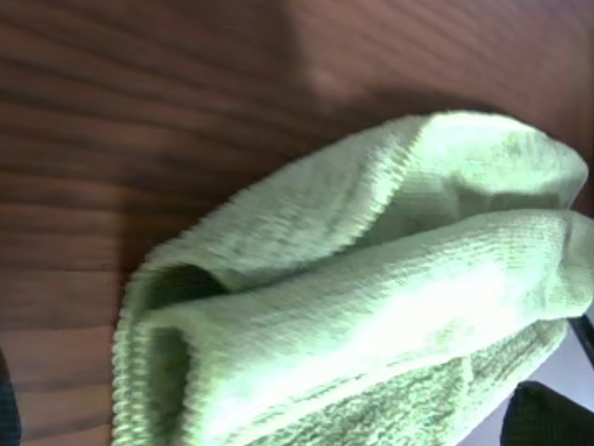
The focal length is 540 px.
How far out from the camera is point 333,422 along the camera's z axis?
155mm

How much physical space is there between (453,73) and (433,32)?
0.022 m

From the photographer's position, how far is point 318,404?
14.5 cm

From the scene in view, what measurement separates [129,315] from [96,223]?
0.80 inches

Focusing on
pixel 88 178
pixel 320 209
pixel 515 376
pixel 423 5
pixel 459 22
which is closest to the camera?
pixel 88 178

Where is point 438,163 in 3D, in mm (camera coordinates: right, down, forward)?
(49, -21, 194)

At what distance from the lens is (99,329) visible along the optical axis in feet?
0.353

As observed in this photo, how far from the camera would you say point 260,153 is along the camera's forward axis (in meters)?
0.134

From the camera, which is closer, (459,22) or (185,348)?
(185,348)

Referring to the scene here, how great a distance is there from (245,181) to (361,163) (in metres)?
0.030

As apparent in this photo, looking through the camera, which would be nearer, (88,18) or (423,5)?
(88,18)

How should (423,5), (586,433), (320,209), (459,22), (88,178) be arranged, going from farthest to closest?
(459,22), (423,5), (320,209), (88,178), (586,433)

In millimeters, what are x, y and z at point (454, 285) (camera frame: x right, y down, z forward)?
(50, 20, 175)

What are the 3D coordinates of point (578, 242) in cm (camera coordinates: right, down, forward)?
(14.9, 1.1, 29.7)

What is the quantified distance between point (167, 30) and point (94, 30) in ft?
0.053

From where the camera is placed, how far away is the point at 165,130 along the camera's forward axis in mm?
111

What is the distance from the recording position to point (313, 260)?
12.8cm

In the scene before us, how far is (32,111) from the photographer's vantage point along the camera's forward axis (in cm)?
8.9

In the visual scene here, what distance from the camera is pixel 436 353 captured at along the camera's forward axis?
0.192m

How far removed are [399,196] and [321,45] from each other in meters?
0.058

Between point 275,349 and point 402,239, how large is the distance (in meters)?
0.070

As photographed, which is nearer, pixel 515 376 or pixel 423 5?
pixel 423 5

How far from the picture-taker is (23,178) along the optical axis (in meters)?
0.090
